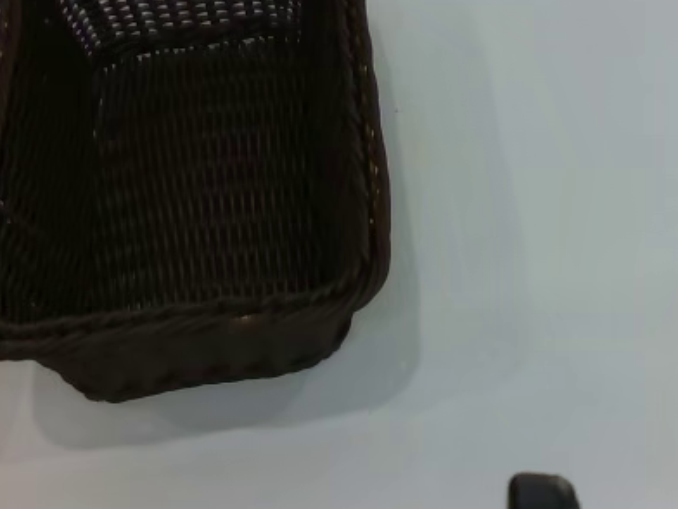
Query: I'd like the distance from the camera to the black basket at pixel (175, 167).
Options: 36.0in | 77.9in | 53.0in | 24.5in
Result: 24.5in
Query: I'd like the distance from the camera to point (457, 96).
Options: 12.7in | 24.9in | 48.8in
Result: 24.9in
Query: I'd like the distance from the camera to point (258, 227).
Options: 23.3in | 42.8in | 78.7in | 12.7in
Result: 23.3in
Query: I'd like the distance from the camera to point (632, 386).
Options: 10.1in | 14.3in | 20.3in
Result: 20.3in
